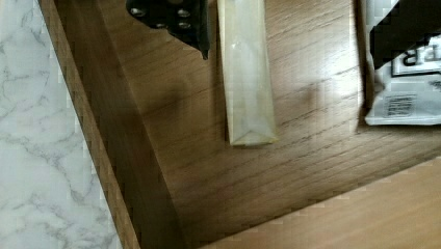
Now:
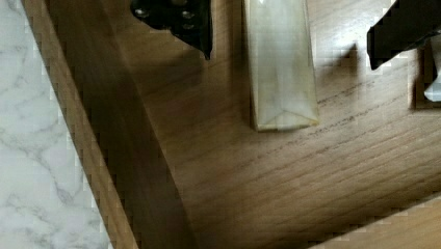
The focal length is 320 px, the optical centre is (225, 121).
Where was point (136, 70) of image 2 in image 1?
[138, 94]
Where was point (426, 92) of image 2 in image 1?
[367, 118]
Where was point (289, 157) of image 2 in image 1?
[259, 167]
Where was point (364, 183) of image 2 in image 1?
[319, 189]
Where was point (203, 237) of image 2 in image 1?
[188, 231]
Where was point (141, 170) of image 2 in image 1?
[139, 175]
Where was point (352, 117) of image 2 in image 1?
[309, 136]
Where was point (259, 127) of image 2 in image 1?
[231, 143]
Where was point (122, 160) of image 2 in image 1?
[124, 167]
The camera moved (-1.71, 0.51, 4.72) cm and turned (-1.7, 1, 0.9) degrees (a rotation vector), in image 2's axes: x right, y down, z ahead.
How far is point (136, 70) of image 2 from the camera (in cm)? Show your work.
In image 1: (138, 94)
Lens distortion: small
With the camera's turn undone = (138, 94) rotated by (1.7, -1, -0.9) degrees = (131, 86)
Disparity in y = 86 - 70 = 16 px
Pixels from centre = 86 - 121 = -35 px
Depth = (focal length * move down - pixels from centre * move ahead) / disparity = (320 * 0.51 - (-35) * 4.72) / 16 = (163.2 - (-165.2)) / 16 = 328.4 / 16 = 20.5 cm
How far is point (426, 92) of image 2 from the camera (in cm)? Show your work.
In image 1: (367, 118)
Lens distortion: small
With the camera's turn undone = (367, 118) rotated by (1.7, -1, -0.9) degrees = (360, 106)
Disparity in x = 360 - 426 = -66 px
Pixels from centre = 360 - 225 = 135 px
Depth = (focal length * move right - pixels from centre * move ahead) / disparity = (320 * (-1.71) - 135 * 4.72) / (-66) = (-547.2 - 637.2) / (-66) = -1184.4 / (-66) = 17.9 cm
